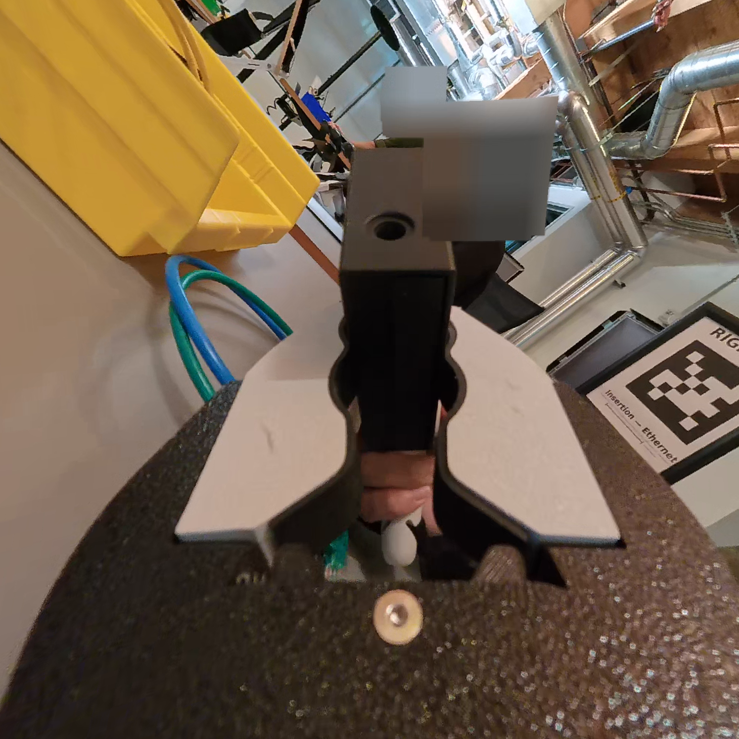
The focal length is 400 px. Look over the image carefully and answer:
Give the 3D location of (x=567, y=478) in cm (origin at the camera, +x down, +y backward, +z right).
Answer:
(1.9, -7.0, 3.5)

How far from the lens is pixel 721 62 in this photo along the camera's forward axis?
1.844m

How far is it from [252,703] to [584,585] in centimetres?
4.4

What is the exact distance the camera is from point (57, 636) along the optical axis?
56 millimetres

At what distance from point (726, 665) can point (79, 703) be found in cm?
7.5

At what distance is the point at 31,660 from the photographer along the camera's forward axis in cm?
5.5

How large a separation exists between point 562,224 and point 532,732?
4.431m

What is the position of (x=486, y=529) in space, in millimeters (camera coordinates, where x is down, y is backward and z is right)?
(27, -68, 20)

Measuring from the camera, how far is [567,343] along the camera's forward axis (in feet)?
11.718

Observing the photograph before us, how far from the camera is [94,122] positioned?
0.682 feet

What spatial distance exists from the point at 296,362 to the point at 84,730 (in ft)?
0.224

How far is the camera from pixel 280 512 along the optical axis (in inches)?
2.66

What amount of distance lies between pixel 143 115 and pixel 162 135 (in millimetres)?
12

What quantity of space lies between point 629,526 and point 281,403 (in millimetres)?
68

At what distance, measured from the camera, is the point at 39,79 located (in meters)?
0.204

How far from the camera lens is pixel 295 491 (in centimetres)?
7.1

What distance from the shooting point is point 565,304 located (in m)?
3.618

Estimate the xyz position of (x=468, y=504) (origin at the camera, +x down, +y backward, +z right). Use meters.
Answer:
(0.023, -0.069, 0.017)
